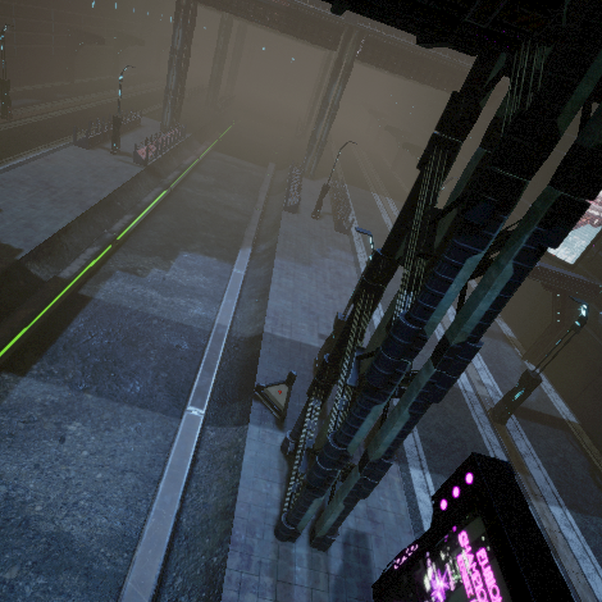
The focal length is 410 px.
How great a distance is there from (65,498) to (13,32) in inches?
1557

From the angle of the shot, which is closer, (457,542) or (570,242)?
(457,542)

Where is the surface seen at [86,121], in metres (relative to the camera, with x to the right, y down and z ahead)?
(-17.59, -14.56, 33.08)

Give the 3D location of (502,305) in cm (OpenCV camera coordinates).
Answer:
(292, 10, 630)

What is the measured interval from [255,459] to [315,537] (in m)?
2.75

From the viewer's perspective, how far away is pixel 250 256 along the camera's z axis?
24.3 metres

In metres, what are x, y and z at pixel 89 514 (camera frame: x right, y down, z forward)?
(-5.32, 5.37, 9.49)

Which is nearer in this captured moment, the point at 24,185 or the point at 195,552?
the point at 195,552

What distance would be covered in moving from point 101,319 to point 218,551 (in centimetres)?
1017

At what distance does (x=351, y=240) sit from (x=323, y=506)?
21403mm

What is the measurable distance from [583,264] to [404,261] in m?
19.4

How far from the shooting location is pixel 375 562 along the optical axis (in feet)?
32.9

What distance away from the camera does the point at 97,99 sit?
40180mm

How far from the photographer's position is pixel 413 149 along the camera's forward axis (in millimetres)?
46009

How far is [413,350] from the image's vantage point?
669cm

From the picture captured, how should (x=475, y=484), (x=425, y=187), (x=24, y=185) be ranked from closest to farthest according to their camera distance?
1. (x=475, y=484)
2. (x=425, y=187)
3. (x=24, y=185)

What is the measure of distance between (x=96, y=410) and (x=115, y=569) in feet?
15.9

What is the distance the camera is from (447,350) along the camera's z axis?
667 centimetres

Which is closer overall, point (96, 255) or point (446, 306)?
point (446, 306)

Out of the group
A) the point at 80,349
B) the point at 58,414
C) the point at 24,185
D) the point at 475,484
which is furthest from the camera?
the point at 24,185

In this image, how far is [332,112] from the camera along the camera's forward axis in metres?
37.3

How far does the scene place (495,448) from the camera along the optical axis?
15506 mm

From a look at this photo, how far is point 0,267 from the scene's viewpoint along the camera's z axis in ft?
47.6
